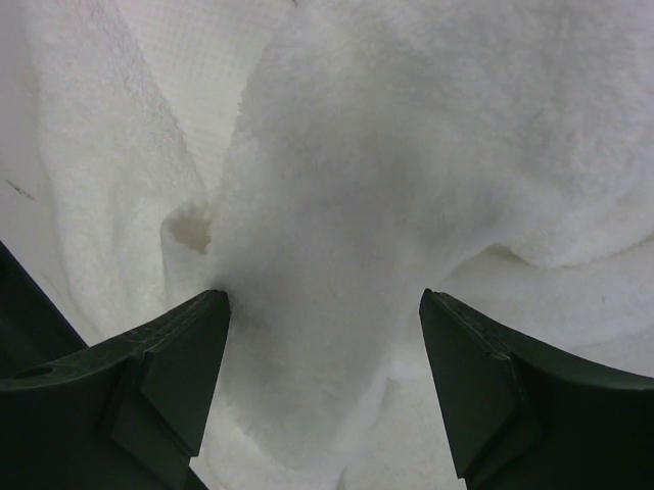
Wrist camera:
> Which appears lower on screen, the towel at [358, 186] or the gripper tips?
the gripper tips
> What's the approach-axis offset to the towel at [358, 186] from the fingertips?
2.6 centimeters
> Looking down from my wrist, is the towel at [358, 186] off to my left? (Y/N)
N
